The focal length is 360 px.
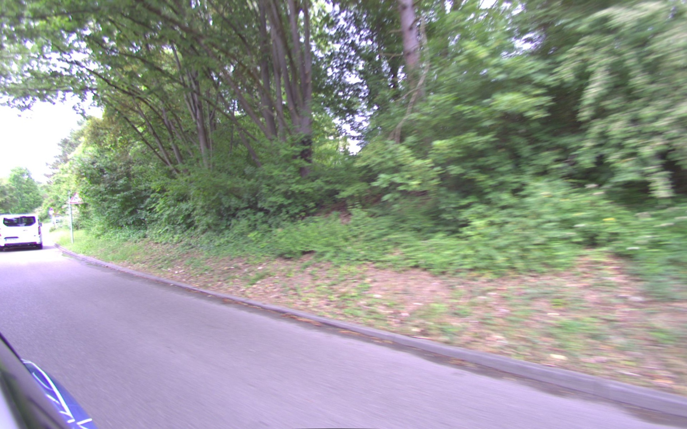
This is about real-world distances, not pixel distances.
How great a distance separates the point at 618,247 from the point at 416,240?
2.71m

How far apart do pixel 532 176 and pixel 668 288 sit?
7.53 feet

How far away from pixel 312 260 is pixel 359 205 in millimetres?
2399

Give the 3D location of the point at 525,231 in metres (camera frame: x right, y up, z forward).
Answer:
(2.65, -0.25, 5.06)

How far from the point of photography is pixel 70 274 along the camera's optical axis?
436 inches

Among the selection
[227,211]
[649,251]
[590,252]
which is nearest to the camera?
[649,251]

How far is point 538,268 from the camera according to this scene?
4.75m

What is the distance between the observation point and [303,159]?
10454mm

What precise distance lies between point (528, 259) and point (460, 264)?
0.92m

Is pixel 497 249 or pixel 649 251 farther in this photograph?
pixel 497 249

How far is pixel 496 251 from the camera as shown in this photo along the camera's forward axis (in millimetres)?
5150

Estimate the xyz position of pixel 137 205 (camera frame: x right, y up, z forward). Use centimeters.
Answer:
(-919, 35, 1632)

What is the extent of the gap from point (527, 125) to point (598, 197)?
5.66ft

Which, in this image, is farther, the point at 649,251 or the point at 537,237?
the point at 537,237

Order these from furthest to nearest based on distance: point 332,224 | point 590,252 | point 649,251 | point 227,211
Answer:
point 227,211 > point 332,224 > point 590,252 > point 649,251

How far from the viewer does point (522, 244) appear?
16.2 ft

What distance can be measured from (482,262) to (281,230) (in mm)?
5526

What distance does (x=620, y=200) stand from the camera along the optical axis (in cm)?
463

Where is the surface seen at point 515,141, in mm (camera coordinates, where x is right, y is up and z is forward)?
(2819, 1119, 5667)

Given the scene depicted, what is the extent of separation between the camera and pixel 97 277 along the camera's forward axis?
33.6 ft

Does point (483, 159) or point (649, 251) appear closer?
point (649, 251)

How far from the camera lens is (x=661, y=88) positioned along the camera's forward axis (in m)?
4.27

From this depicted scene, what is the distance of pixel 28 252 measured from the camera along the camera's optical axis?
2104 cm
